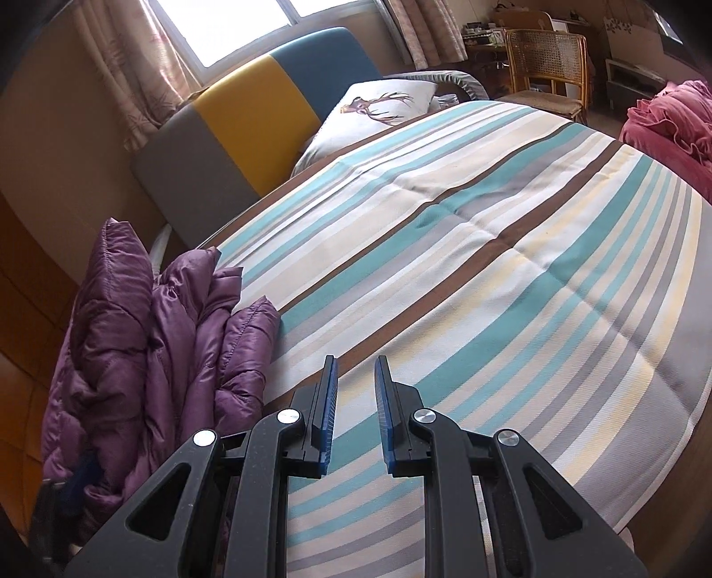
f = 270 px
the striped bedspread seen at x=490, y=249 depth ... 18.4 cm
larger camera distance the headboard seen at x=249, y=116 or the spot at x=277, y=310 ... the headboard seen at x=249, y=116
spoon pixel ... no spoon in this image
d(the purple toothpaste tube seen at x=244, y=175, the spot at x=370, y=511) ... no purple toothpaste tube visible
